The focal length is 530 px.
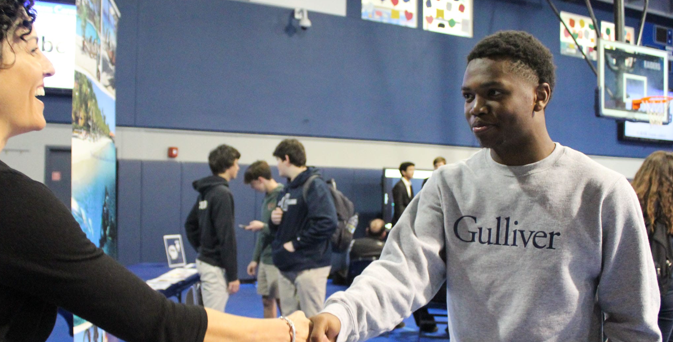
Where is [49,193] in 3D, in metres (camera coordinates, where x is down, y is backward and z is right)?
(0.04, -1.03, -0.57)

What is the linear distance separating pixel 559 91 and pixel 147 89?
8531 millimetres

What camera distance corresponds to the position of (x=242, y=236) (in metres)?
8.85

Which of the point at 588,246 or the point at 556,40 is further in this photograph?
the point at 556,40

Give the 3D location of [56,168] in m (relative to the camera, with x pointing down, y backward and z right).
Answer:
(-0.04, -7.59, -4.08)

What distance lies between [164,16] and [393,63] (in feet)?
13.8

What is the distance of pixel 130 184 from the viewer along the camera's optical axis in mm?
8082

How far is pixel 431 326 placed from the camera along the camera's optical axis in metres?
5.57

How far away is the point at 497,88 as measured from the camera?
1561mm

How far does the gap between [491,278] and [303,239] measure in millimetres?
2761

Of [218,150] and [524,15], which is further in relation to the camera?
[524,15]

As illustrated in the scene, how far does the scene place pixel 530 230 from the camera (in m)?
1.52

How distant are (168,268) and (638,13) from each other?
12434 millimetres

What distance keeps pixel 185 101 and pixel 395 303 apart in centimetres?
752

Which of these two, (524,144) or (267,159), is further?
(267,159)

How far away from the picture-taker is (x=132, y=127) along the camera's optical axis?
8.19m

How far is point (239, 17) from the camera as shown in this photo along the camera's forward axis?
8.90 metres

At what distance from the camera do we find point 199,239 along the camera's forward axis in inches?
182

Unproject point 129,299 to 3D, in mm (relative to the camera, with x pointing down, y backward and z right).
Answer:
(260, -1057, -418)

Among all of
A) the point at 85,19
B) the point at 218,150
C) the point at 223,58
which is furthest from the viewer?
the point at 223,58

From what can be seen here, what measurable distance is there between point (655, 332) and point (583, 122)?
11735mm

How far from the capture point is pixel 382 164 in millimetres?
10019

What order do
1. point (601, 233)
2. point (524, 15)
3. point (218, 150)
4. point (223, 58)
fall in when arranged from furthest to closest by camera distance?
1. point (524, 15)
2. point (223, 58)
3. point (218, 150)
4. point (601, 233)
